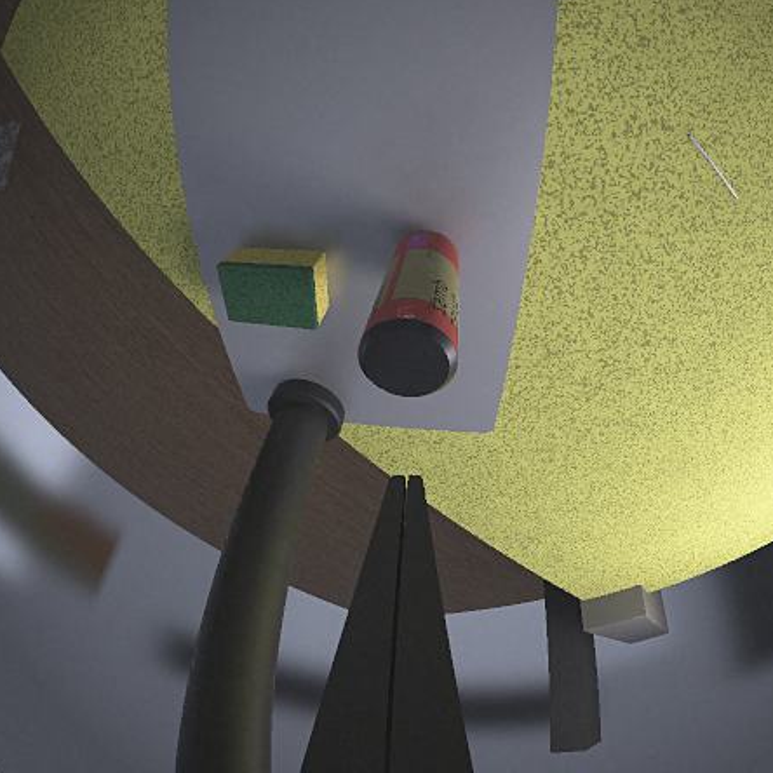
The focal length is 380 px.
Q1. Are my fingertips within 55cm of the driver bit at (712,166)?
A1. Yes

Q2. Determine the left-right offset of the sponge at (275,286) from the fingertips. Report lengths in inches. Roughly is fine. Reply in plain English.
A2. Centering the tool tip on the sponge at (275,286) calls for a sideways translation of 5in left.

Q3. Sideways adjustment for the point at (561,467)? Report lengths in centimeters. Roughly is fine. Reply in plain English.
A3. Centering the tool tip on the point at (561,467) calls for a sideways translation of 17cm right.

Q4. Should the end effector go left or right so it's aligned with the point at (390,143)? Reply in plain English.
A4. The lateral correction needed for the point at (390,143) is to the left.

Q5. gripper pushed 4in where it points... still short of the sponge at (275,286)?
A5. Yes

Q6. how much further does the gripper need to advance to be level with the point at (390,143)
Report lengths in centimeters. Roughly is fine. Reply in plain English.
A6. Only counting the approach direction, the point at (390,143) is forward of the fingertip plane by 22cm.

